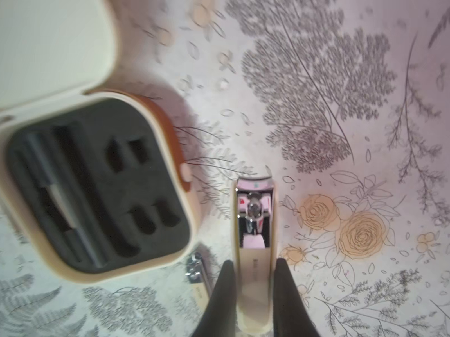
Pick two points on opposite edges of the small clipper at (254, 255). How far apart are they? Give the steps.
Actual span: about 1.8 cm
Opposite edges: (233, 256), (274, 255)
Span in pixels = sqrt((274 - 233)^2 + (256 - 255)^2) = 41 px
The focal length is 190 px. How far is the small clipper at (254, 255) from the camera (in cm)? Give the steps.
Depth = focal length * actual span / span in pixels = 190 * 1.8 / 41 = 8.3 cm
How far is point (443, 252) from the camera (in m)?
0.15
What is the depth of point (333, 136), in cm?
12.9
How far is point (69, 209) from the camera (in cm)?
12.4
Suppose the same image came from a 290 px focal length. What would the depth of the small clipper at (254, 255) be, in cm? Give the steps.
Depth = focal length * actual span / span in pixels = 290 * 1.8 / 41 = 12.7 cm
